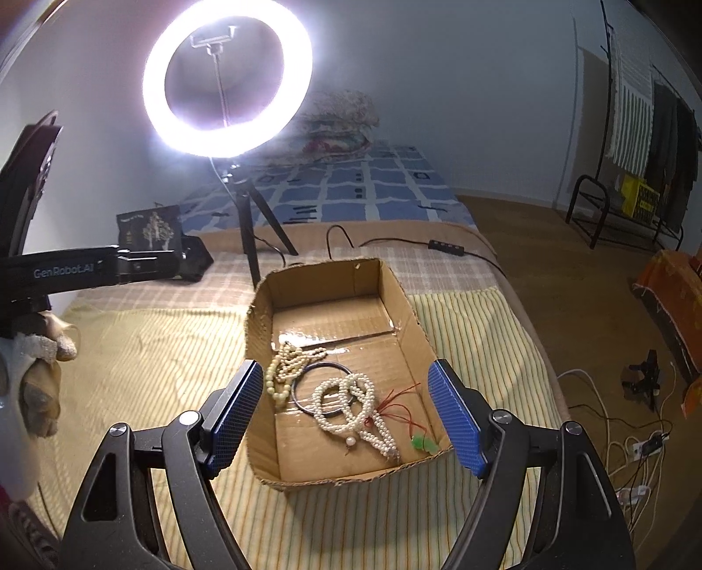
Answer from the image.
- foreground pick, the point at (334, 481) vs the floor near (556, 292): the point at (334, 481)
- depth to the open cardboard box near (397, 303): 0.323 m
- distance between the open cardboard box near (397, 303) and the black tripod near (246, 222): 0.262 m
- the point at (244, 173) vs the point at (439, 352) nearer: the point at (439, 352)
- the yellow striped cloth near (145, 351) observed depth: 0.326 m
